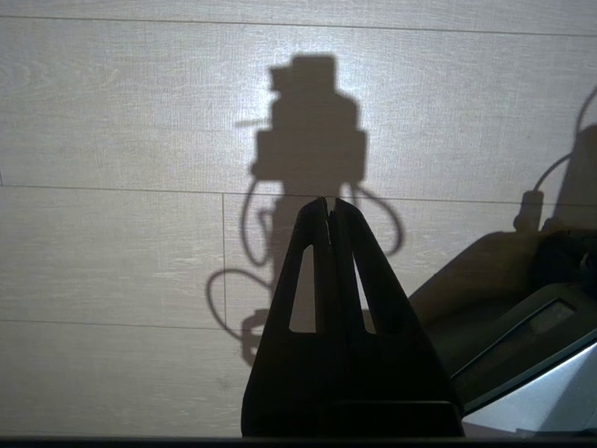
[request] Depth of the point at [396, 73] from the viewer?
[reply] Around 0.474 m.
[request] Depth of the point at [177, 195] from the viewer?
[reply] Around 0.516 m.
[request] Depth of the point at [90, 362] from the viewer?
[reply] Around 0.591 m.
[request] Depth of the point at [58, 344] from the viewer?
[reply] Around 0.583 m.
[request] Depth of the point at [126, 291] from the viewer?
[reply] Around 0.555 m.
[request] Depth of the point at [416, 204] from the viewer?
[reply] Around 0.518 m.
